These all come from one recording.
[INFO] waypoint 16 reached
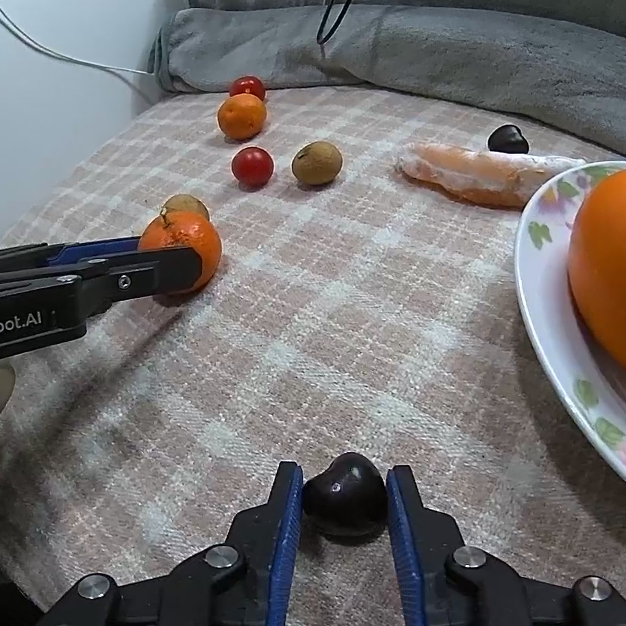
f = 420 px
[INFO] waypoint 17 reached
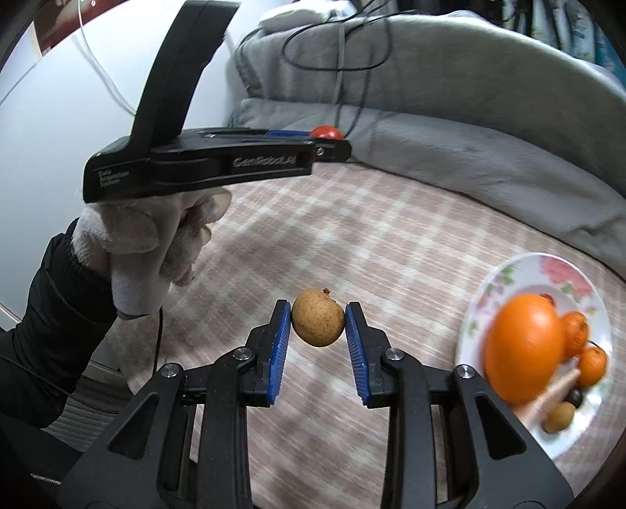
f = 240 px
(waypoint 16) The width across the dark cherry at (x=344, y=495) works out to 2.3 centimeters.
